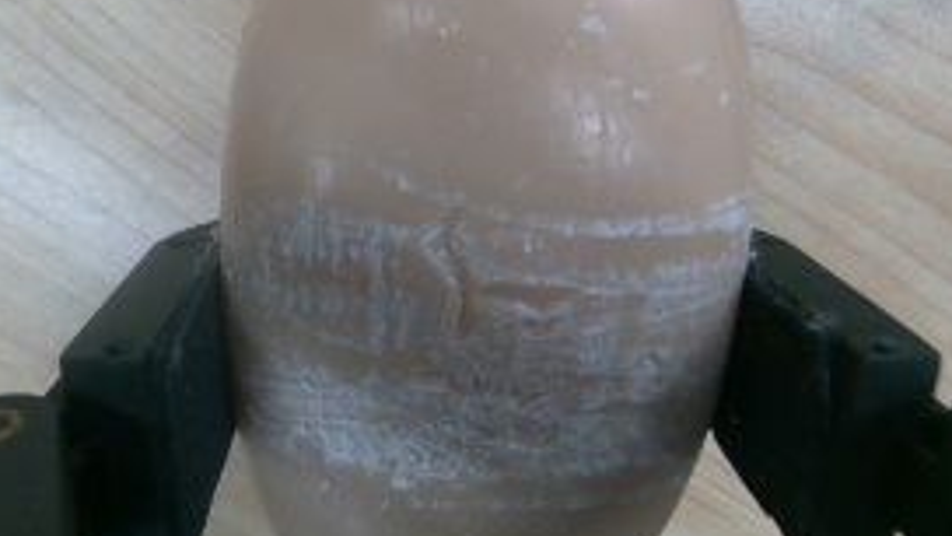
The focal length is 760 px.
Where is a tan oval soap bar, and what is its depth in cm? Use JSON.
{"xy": [488, 159], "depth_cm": 6.7}
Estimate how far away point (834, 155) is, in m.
0.126
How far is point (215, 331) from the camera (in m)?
0.082
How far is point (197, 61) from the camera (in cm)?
11.6
